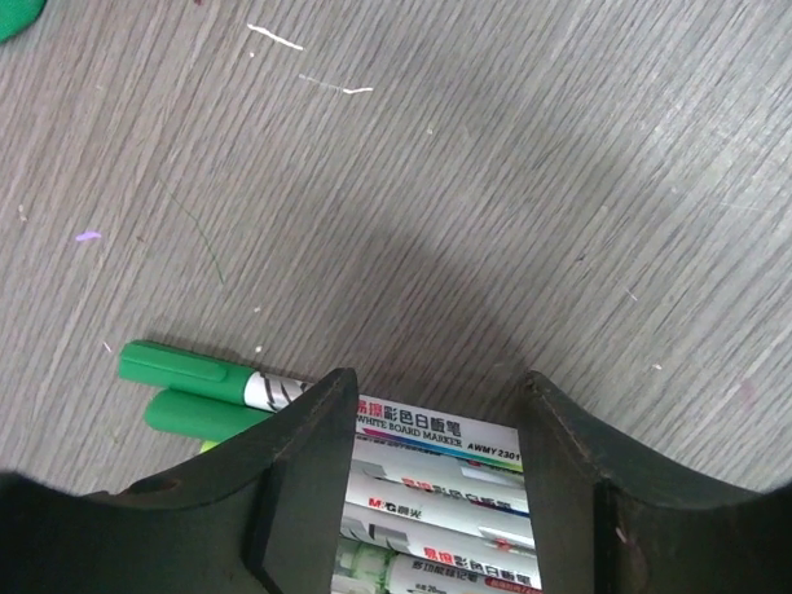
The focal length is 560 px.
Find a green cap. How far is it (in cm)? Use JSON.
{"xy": [157, 365], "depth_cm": 15.7}
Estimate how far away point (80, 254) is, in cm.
16.8
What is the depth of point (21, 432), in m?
0.182
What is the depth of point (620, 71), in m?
0.135
